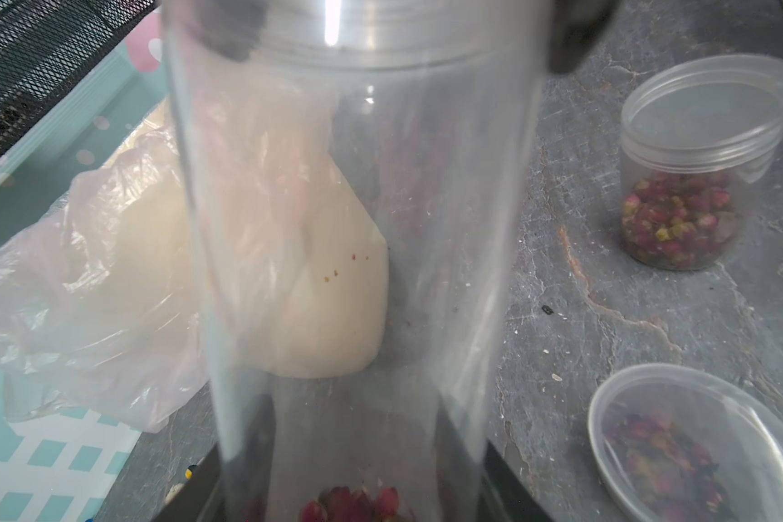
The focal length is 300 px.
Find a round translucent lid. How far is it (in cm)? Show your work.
Pixel: (705, 114)
Edges: (703, 58), (703, 171)
Size in pixels = 171 - 58 = 113 px
Actual size: about 6.2 cm
Depth = focal length * actual size / size in pixels = 300 * 6.2 / 113 = 16.5 cm
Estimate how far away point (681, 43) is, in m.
0.327
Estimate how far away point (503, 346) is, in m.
0.262
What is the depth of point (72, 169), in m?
0.462
